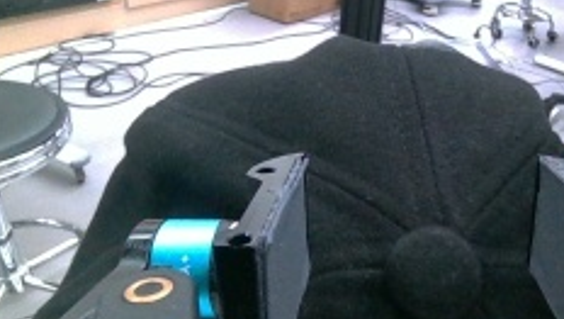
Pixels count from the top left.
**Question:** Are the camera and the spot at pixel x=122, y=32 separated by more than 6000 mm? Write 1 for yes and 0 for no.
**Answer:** 0

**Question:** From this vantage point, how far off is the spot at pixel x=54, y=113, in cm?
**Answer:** Depth: 97.6 cm.

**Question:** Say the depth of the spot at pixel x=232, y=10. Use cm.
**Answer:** Roughly 297.1 cm.

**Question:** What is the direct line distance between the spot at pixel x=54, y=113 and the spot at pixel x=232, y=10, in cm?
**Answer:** Around 212.6 cm, point to point.

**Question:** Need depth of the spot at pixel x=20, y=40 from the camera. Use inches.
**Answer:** 92.6 in, roughly.

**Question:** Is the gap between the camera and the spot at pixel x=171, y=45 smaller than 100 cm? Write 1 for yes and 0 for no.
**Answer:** 0

